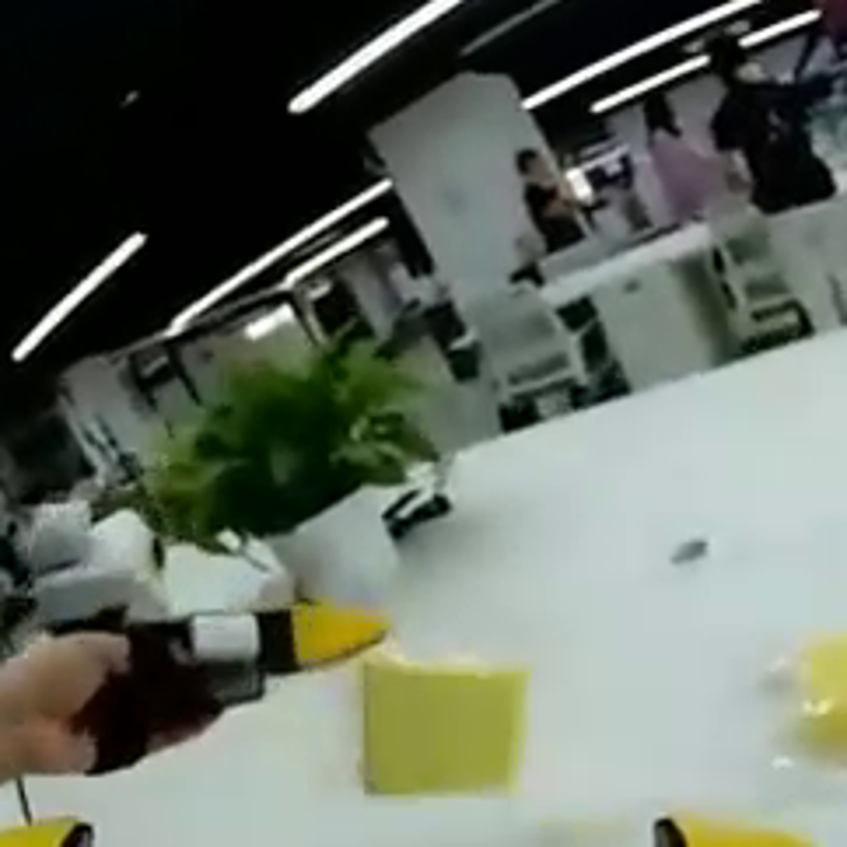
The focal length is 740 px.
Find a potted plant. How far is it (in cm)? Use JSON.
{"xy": [288, 463], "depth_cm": 82.0}
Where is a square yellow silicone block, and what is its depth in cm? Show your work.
Position in the image: (446, 726)
Edges: (365, 722), (523, 722)
Span in the image = 523 - 365 = 158 px
Physical span ≈ 8.3 cm
Distance from the camera = focal length * physical span / span in the image = 740 * 8.3 / 158 = 38.9 cm
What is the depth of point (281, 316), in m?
5.20
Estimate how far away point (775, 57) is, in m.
4.54
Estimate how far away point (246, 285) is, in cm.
516.6
